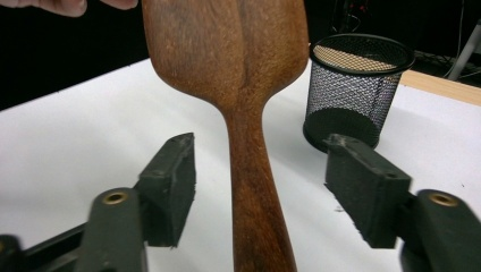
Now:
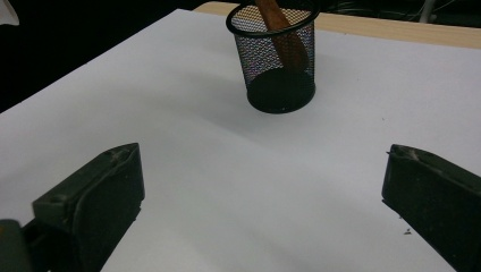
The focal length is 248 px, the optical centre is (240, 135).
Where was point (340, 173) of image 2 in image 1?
hidden
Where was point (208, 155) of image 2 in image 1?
hidden
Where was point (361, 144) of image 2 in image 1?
hidden
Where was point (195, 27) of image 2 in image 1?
hidden
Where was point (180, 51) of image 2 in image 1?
hidden
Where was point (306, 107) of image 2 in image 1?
hidden
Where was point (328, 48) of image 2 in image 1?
hidden
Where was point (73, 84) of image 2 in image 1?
[109, 82]
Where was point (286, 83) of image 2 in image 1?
[349, 125]
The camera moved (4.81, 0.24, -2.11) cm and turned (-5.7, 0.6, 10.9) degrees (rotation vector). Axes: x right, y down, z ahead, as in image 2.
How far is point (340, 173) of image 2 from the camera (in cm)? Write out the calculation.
In image 1: hidden, so can't triangulate
Estimated depth ≈ 21.3 cm
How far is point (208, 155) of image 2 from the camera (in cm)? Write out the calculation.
In image 1: hidden, so can't triangulate
Estimated depth ≈ 25.8 cm
